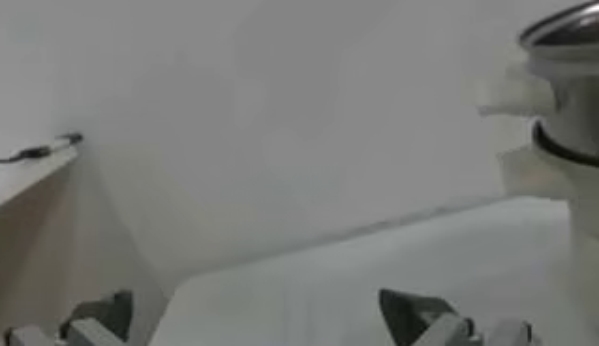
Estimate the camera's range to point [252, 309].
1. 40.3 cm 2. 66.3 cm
2. 66.3 cm
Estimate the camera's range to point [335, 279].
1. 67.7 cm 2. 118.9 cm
1. 67.7 cm
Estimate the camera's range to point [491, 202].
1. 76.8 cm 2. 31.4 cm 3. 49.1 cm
1. 76.8 cm
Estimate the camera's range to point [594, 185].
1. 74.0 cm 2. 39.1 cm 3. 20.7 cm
2. 39.1 cm
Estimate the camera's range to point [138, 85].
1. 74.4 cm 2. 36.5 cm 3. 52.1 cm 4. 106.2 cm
1. 74.4 cm
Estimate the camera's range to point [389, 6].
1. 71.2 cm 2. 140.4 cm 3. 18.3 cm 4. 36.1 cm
1. 71.2 cm
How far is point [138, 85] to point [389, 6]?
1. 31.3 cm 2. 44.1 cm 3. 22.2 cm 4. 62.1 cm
1. 31.3 cm
